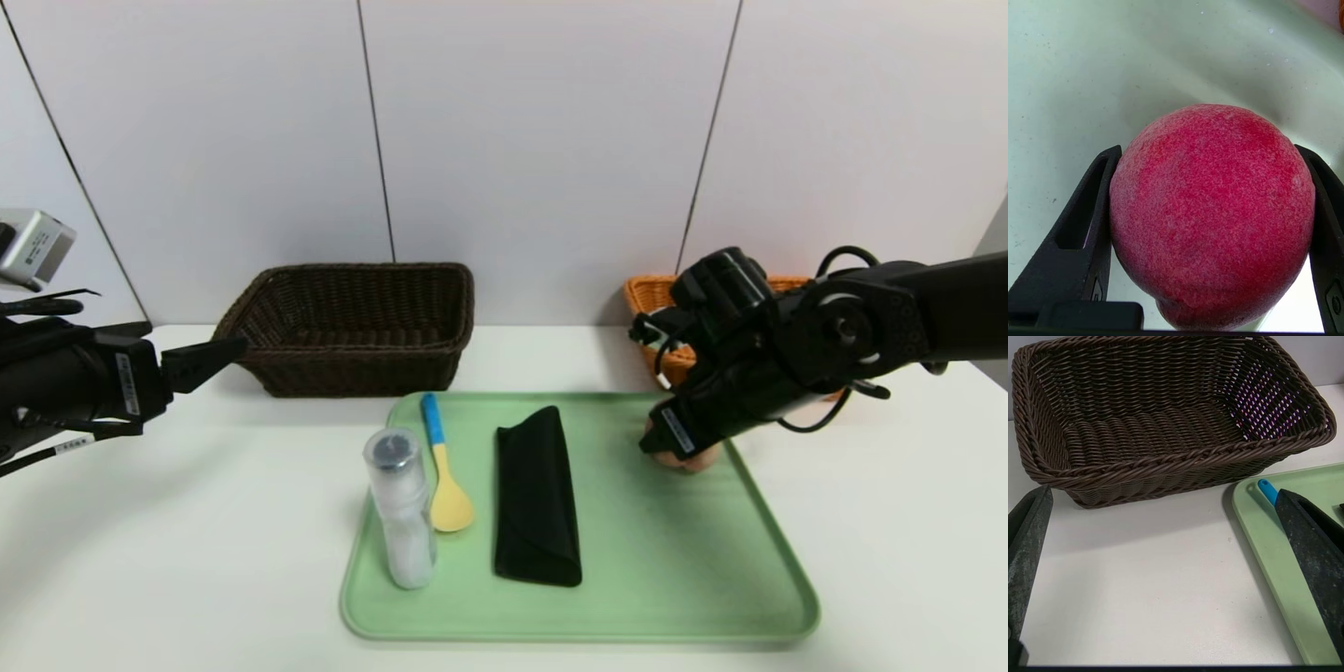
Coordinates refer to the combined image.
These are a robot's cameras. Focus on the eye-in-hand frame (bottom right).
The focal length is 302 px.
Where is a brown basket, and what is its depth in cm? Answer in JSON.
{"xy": [1168, 415], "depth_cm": 41.2}
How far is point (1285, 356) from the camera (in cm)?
33.5
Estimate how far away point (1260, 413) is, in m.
0.37
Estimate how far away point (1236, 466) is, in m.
0.31
